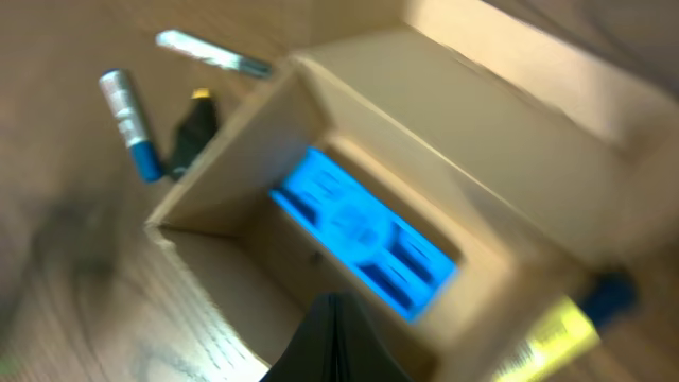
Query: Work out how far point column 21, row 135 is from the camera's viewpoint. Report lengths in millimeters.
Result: 381
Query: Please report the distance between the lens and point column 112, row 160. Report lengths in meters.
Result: 0.345
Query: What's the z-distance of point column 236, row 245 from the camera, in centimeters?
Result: 28.2
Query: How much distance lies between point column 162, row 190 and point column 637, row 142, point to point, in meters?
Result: 0.376
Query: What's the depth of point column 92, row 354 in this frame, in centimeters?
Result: 30.4
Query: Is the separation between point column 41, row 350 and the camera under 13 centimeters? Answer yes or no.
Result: No.
